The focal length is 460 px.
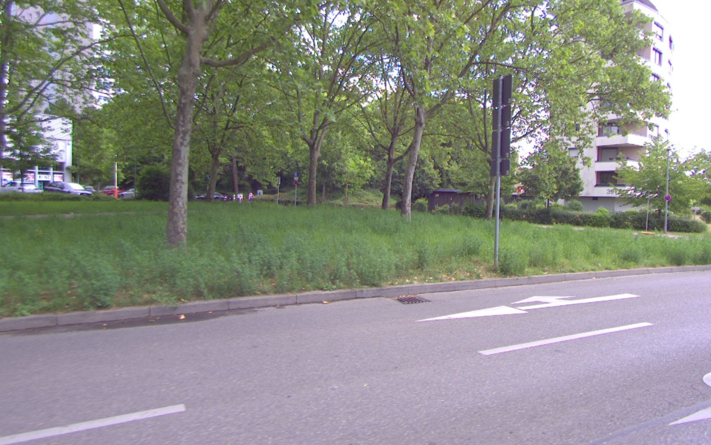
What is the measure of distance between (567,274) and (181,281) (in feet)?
25.2

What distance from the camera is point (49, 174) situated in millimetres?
46426

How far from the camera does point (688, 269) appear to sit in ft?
37.8

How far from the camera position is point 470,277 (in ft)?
28.3

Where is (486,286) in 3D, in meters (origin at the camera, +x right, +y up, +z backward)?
(2.41, -1.14, -8.48)

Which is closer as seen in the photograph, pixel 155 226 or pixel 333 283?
pixel 333 283

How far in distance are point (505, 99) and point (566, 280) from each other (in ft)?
12.5

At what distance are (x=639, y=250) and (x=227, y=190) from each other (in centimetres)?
5230

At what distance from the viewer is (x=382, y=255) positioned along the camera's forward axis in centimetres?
811

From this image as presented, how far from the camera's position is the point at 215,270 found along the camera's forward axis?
6638 mm

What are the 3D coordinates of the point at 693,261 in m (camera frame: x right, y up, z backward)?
(9.07, -0.99, -12.33)

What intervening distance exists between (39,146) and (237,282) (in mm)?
31913

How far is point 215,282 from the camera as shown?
6730 mm

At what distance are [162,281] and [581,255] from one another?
953cm

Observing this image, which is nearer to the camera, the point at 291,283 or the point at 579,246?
the point at 291,283

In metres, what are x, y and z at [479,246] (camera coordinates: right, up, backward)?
(2.94, -0.55, -10.90)

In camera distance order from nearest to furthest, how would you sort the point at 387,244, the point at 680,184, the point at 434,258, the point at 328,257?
the point at 328,257
the point at 434,258
the point at 387,244
the point at 680,184

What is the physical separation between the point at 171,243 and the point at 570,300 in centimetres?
701

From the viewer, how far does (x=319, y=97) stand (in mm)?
8719

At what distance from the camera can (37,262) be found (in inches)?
259

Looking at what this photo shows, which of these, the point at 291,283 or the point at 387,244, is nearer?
the point at 291,283

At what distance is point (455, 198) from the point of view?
4836cm

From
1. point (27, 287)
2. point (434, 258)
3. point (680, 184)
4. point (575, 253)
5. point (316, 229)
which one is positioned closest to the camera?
point (27, 287)
